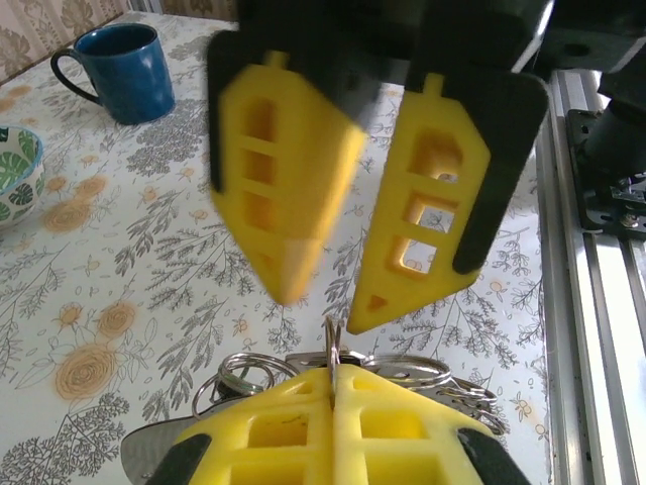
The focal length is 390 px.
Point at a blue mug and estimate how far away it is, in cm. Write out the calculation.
Location: (122, 60)
Opposite edges: (97, 28), (126, 123)
Size in pixels = sqrt((126 - 97)**2 + (123 - 28)**2) = 99 px
Physical size ~ 11.0 cm
Distance from the camera = focal length * physical size / size in pixels = 390 * 11.0 / 99 = 43.3 cm
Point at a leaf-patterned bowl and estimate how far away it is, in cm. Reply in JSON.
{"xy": [21, 146], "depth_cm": 37.7}
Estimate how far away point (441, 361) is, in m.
0.276
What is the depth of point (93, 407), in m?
0.257
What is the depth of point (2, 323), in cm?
29.8
